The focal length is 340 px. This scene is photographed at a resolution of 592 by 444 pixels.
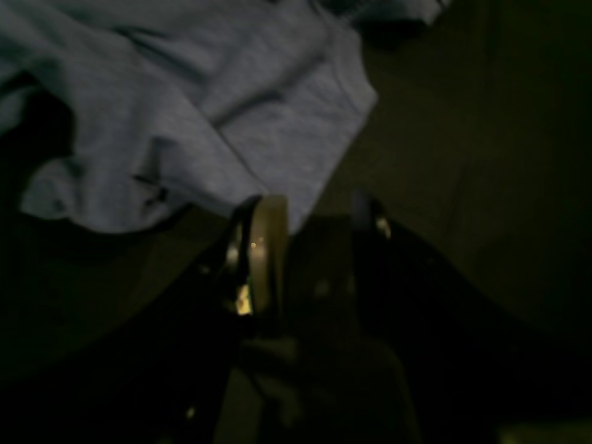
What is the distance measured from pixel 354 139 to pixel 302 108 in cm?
5.3

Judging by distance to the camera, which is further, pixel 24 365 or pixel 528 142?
pixel 528 142

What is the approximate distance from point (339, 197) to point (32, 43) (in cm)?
26.1

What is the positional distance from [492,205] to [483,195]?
0.48 inches

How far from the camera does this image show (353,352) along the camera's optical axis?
0.264 metres

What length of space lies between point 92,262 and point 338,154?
207mm

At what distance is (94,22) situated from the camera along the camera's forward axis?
0.281 meters

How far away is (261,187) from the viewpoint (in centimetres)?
25.8

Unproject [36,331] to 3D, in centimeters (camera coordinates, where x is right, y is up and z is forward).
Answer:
(-17.5, -7.4, 23.7)

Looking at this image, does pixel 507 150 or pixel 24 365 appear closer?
pixel 24 365

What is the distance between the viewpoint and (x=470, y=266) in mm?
291

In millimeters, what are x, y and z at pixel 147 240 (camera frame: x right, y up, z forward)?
(-110, -14, 258)

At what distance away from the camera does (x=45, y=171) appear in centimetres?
24.2

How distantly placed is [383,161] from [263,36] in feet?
0.507

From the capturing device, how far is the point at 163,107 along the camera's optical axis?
0.258 m

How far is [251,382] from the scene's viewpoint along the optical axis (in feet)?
0.821

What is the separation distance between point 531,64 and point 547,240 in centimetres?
19.0

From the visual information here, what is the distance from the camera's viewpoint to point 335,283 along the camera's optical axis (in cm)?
27.2

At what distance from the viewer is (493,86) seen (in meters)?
0.332

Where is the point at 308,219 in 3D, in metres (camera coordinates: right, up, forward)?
(0.010, 0.002, 0.278)
